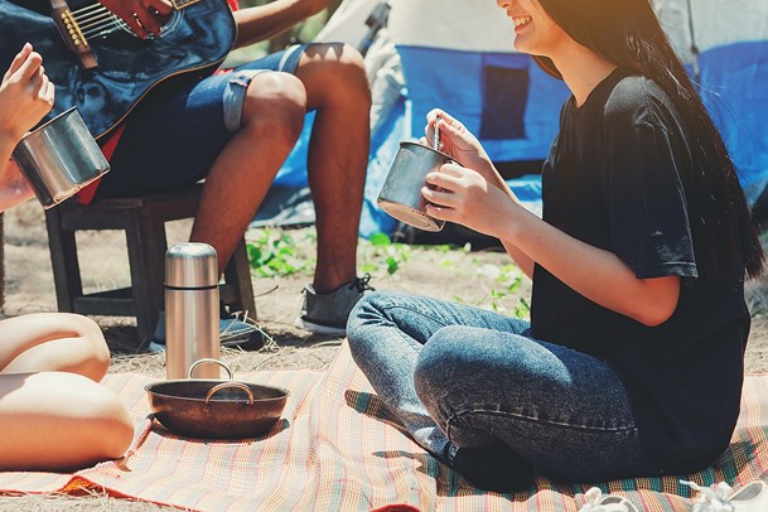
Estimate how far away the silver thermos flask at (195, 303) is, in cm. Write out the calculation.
Edge pixels: (190, 242), (193, 378)
Real size ≈ 34.9 cm
Size in the image = √((193 − 190)² + (378 − 242)²) = 136 px
Focal length ≈ 1330 px
Distance = focal length × real size ÷ size in the image = 1330 × 34.9 ÷ 136 = 341.3 cm
